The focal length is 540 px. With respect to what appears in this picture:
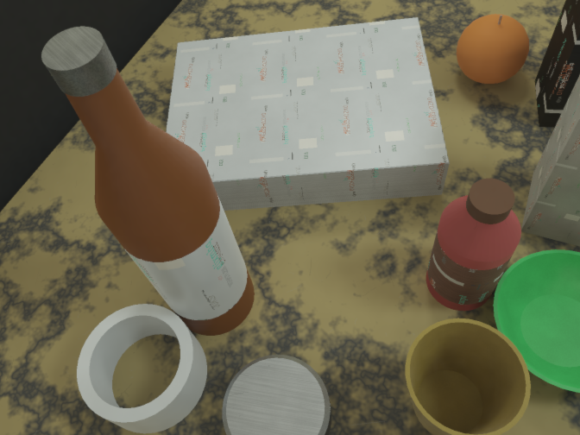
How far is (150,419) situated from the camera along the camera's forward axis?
1.363 ft

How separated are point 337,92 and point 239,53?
127 millimetres

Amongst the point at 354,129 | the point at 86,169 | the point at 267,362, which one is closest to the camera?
the point at 267,362

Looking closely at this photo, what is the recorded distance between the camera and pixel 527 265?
1.517 ft

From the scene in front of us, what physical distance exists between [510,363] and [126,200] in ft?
0.928

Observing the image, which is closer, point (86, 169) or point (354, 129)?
point (354, 129)

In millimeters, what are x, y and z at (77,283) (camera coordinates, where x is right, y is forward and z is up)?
(-212, 531, -66)

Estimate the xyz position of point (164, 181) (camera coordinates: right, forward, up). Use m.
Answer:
(-0.074, 0.316, 0.021)

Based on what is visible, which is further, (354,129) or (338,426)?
(354,129)

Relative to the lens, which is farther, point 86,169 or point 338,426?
point 86,169

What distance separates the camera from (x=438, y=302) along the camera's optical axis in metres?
0.482

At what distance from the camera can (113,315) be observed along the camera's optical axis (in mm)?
456

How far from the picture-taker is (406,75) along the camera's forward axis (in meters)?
0.556

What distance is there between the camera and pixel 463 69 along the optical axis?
59.2 cm

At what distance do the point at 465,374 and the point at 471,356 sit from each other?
0.030m

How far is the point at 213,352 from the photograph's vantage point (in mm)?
480

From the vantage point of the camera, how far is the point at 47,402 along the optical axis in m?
0.472

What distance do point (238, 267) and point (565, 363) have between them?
0.277 meters

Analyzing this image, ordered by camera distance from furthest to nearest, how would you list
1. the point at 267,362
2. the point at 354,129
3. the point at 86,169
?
the point at 86,169 → the point at 354,129 → the point at 267,362

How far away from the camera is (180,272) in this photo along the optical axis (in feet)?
1.233

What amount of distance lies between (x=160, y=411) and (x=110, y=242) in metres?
0.206

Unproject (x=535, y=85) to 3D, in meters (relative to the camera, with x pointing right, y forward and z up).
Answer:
(0.270, 0.597, 0.145)
